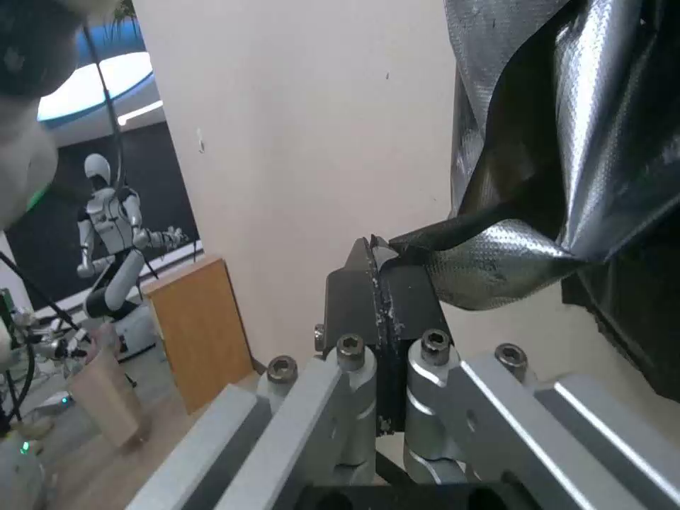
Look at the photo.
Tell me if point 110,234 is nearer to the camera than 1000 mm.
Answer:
No.
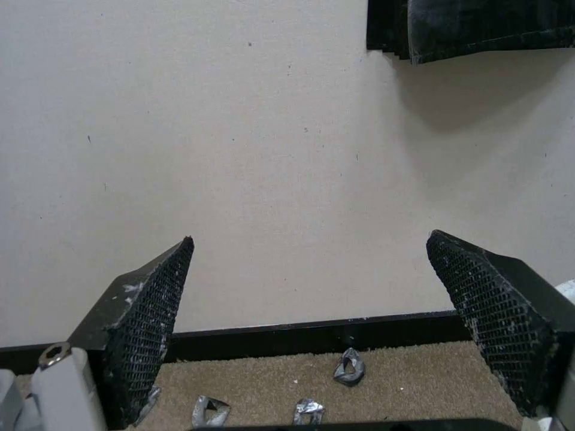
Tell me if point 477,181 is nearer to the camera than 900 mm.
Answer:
Yes.
